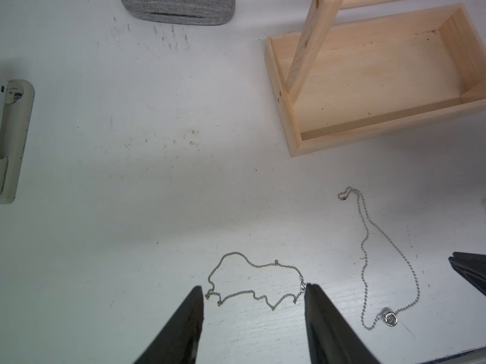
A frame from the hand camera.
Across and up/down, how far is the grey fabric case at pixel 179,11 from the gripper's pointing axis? 110 millimeters left, 156 millimeters up.
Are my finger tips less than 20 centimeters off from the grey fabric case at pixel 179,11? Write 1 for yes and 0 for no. 0
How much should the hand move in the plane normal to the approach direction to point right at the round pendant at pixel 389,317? 159 millimeters right, 162 millimeters down.
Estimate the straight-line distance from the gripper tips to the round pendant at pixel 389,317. 243 millimeters.
